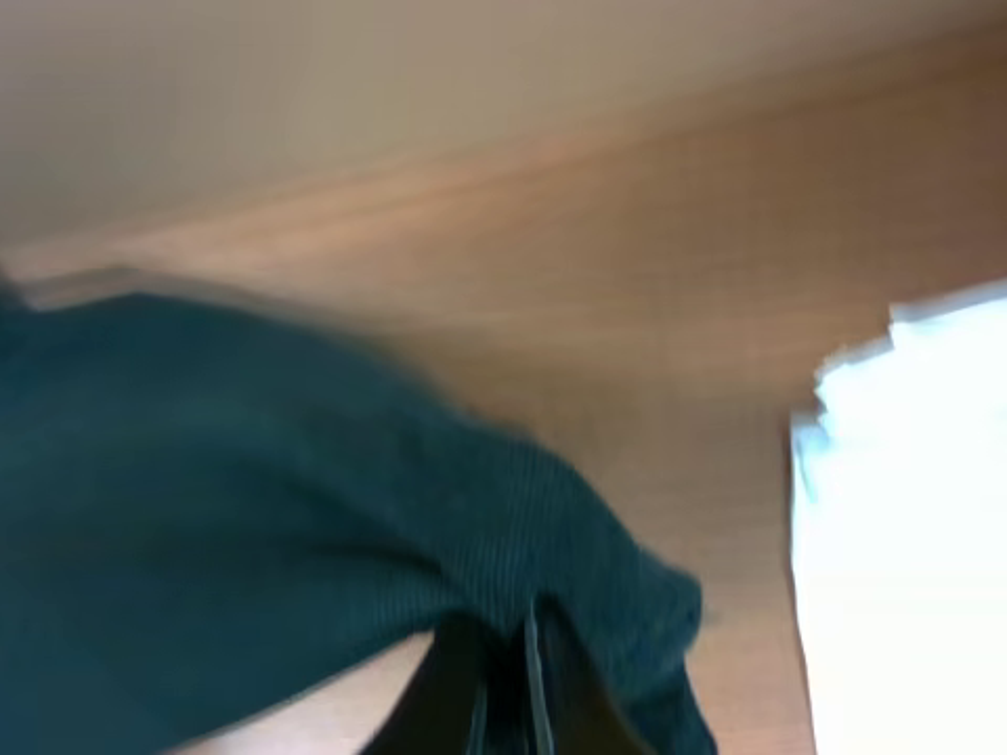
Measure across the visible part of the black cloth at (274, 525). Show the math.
Actual size ≈ 21.9 cm
Edge pixels: (274, 321), (274, 703)
Size in the image = 703 - 321 = 382 px
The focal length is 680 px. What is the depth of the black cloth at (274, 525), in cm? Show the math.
Distance from the camera = focal length · actual size / size in the image = 680 · 21.9 / 382 = 39.0 cm
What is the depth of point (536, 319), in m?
0.399
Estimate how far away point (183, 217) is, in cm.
45.2
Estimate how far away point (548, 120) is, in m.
0.427
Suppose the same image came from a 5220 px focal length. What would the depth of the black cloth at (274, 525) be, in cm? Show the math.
Distance from the camera = focal length · actual size / size in the image = 5220 · 21.9 / 382 = 299.3 cm
